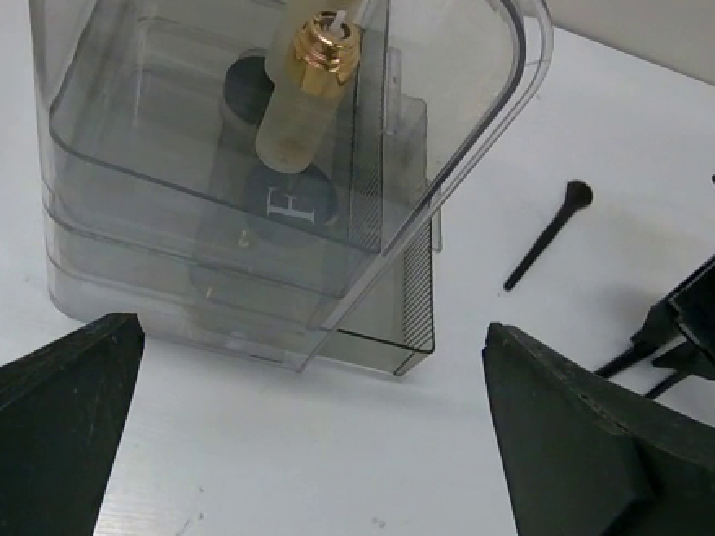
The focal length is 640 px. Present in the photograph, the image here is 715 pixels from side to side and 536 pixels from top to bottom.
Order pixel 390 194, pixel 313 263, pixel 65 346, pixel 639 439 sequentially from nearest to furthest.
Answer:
1. pixel 639 439
2. pixel 65 346
3. pixel 390 194
4. pixel 313 263

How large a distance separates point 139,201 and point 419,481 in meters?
0.268

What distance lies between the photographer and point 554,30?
80.6cm

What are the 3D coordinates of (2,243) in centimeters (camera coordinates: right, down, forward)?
(-23.4, -1.6, 41.0)

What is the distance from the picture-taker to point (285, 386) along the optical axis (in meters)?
0.435

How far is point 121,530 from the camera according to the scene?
0.356 m

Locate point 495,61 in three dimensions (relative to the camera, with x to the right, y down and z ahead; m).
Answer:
(0.044, -0.066, 0.205)

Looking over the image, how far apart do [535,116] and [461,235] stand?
0.211m

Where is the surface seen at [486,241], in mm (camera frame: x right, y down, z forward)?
(113, -23, 572)

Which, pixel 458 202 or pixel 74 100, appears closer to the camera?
pixel 74 100

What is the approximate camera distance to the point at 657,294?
621 millimetres

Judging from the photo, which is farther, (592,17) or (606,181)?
(592,17)

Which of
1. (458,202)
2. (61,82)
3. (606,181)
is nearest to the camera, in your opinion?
(61,82)

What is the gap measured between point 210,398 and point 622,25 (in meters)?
0.710

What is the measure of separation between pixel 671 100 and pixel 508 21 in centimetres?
73.1

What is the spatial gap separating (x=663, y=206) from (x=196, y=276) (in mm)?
550

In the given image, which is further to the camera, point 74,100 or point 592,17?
point 592,17

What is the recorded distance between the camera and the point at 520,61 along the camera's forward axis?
0.653ft

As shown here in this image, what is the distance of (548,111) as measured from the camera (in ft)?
2.324

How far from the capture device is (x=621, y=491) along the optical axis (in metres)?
0.080

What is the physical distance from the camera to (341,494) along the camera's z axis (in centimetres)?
41.3

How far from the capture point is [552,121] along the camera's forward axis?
2.303ft

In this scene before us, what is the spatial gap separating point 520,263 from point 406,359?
175 millimetres
